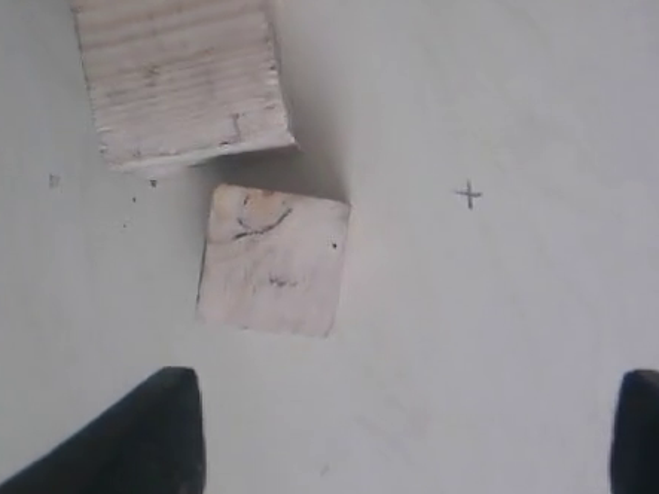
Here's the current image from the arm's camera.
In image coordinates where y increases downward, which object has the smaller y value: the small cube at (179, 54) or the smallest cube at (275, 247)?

the small cube

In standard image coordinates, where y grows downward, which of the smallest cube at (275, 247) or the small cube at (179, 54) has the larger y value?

the smallest cube

